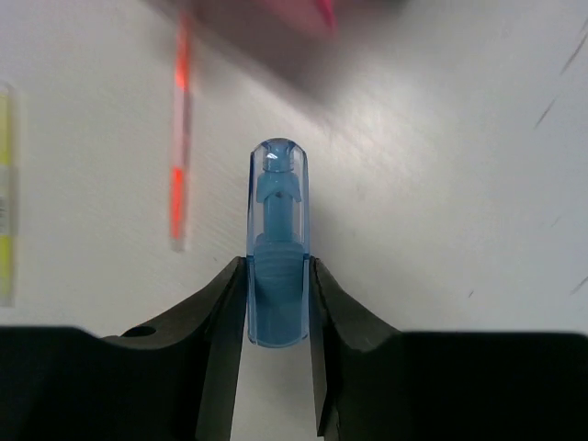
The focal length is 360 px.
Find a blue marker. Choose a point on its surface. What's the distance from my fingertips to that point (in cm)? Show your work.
Where the fingertips would meet: at (279, 266), depth ≈ 14.9 cm
Blue marker: at (278, 220), depth ≈ 13.3 cm
Forward = object depth − fingertip depth = 13.3 − 14.9 = -1.6 cm
Right of the fingertips ≈ 0.1 cm
Down from the fingertips ≈ -1.8 cm
Straight-line distance = √(forward² + right² + down²) = √((-1.6)² + 0.1² + (-1.8)²) = 2.4 cm
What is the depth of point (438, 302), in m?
0.225
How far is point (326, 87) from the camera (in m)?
0.214
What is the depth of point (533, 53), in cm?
20.1
